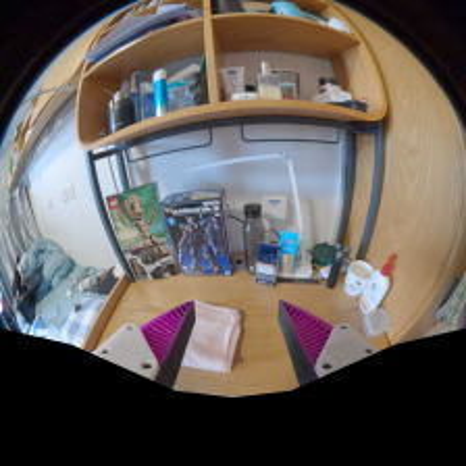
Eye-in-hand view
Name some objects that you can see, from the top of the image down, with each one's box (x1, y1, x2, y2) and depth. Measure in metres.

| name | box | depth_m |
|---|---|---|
| blue spray can | [154, 69, 169, 116] | 0.303 |
| clear plastic container | [166, 81, 185, 112] | 0.328 |
| dark gray water bottle | [114, 89, 135, 131] | 0.306 |
| white desk lamp | [185, 152, 312, 279] | 0.613 |
| blue robot model box | [160, 189, 231, 275] | 0.547 |
| dark gray water bottle | [243, 204, 264, 275] | 0.573 |
| light blue box | [281, 231, 300, 273] | 0.554 |
| white glue bottle | [360, 254, 395, 314] | 0.367 |
| white cup | [343, 260, 372, 295] | 0.467 |
| folded pink cloth | [181, 302, 241, 372] | 0.446 |

